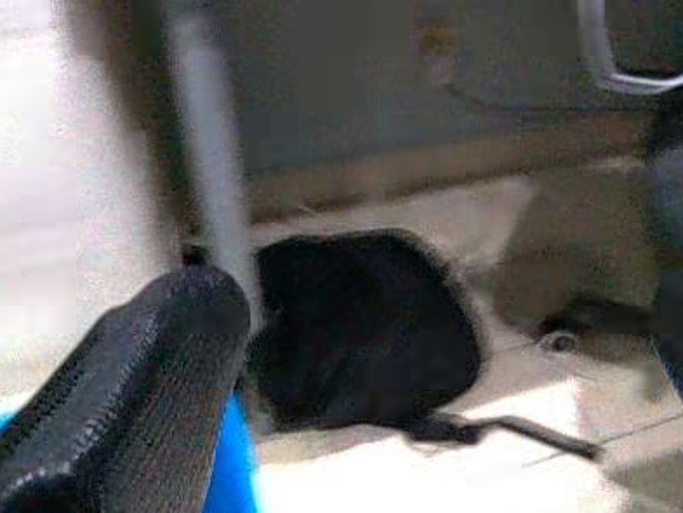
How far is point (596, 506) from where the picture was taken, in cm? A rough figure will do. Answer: Approx. 87 cm.
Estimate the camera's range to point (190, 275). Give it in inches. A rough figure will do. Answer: Approx. 4 in.
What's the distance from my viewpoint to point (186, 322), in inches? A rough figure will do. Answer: Approx. 3 in.
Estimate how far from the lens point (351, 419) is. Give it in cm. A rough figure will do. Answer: Approx. 94 cm.
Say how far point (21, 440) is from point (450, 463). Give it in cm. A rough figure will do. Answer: Approx. 92 cm.
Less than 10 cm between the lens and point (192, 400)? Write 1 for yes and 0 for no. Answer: 1
